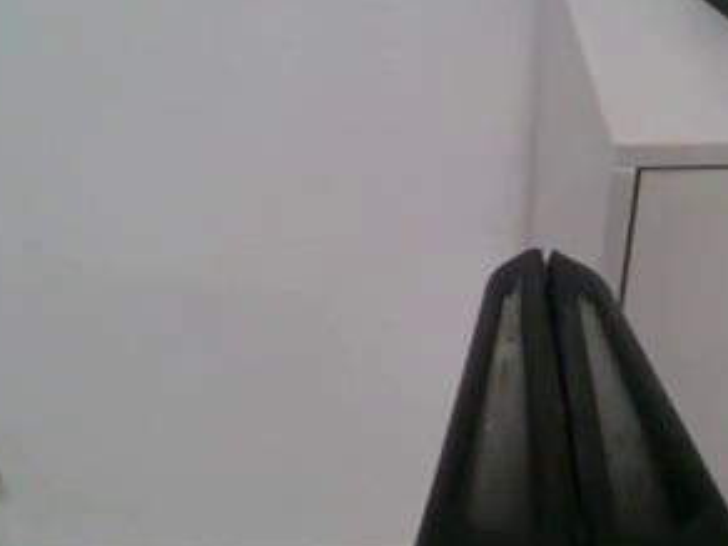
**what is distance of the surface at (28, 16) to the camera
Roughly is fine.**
Measured from the camera, the surface at (28, 16) is 53 cm away.

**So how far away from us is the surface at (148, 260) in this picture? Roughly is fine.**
In camera coordinates, the surface at (148, 260) has a depth of 64 cm.

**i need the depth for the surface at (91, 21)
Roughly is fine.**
The depth of the surface at (91, 21) is 53 cm.

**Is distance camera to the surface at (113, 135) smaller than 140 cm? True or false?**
True.

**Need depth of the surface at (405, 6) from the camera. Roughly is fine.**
From where the picture was taken, the surface at (405, 6) is about 51 cm away.

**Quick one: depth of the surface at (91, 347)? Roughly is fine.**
The image puts the surface at (91, 347) at a depth of 70 cm.

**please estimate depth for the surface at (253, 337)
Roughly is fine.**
In camera coordinates, the surface at (253, 337) has a depth of 68 cm.

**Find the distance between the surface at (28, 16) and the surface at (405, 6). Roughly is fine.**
Between the surface at (28, 16) and the surface at (405, 6), the distance is 23 cm.

